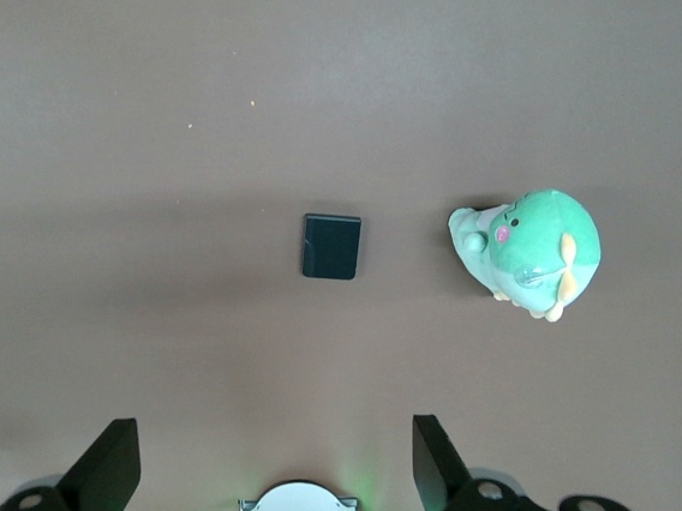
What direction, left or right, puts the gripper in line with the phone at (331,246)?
I'm going with right.
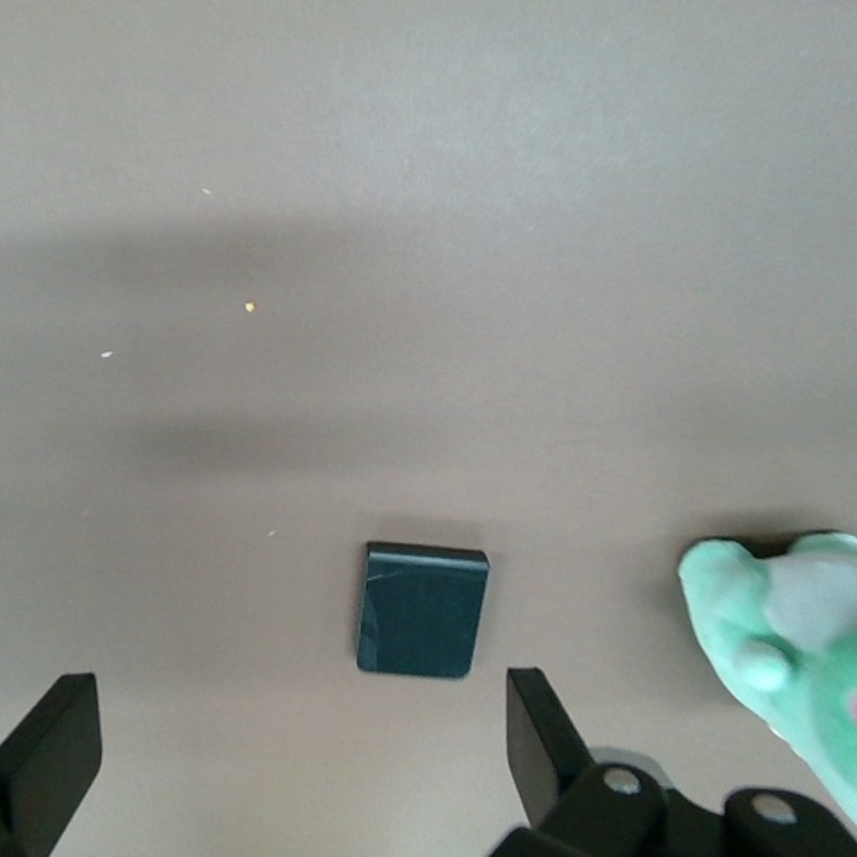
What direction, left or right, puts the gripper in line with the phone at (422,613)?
I'm going with right.
